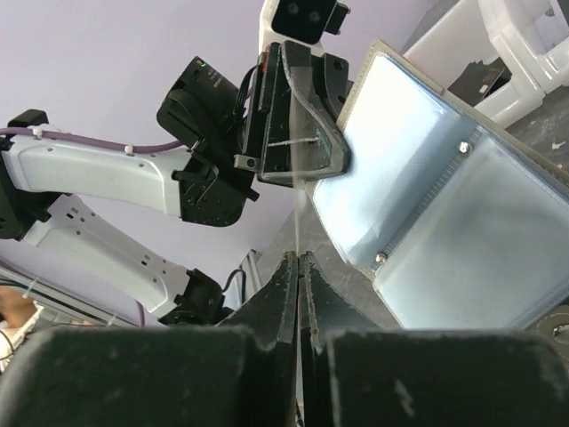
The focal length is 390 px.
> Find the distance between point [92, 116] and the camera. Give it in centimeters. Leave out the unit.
76.4
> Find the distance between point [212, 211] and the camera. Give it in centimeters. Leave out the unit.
39.7
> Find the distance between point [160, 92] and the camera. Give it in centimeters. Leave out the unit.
77.3
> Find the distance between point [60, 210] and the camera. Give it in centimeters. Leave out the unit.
46.0
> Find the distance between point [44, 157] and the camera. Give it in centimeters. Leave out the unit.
39.0
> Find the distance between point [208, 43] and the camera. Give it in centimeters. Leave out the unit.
76.5
